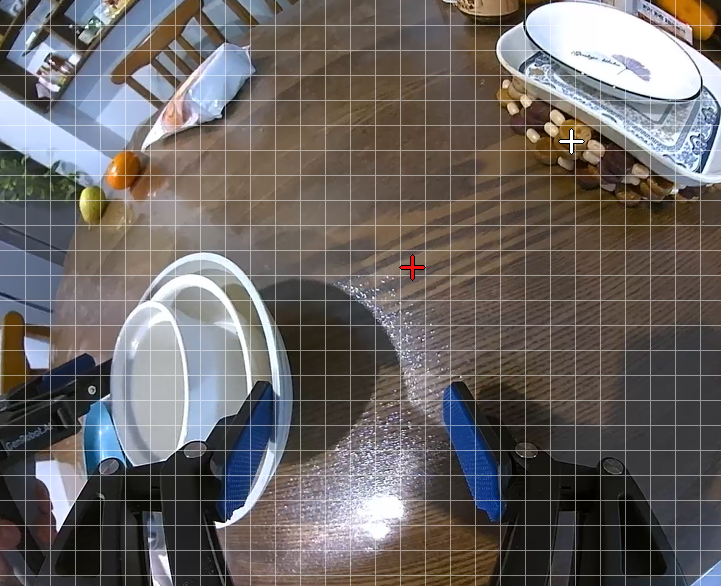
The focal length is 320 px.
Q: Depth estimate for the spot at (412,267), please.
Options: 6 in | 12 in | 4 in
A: 6 in
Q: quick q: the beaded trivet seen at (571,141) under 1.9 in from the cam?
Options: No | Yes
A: No
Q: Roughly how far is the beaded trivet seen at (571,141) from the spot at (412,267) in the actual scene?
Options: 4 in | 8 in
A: 4 in
